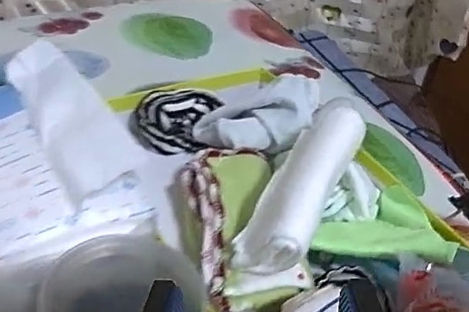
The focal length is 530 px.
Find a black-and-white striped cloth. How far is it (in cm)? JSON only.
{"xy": [165, 119], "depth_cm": 35.0}
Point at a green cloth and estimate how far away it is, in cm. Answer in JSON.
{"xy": [399, 227], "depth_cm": 28.8}
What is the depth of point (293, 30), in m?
0.881
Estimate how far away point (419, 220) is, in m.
0.309
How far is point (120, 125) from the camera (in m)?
0.244
